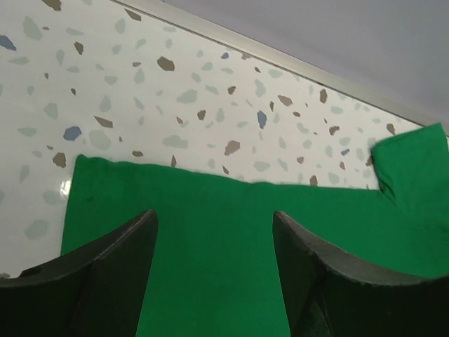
[INFO] jaw tips to the green cloth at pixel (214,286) forward along the gripper's axis: 0.019 m
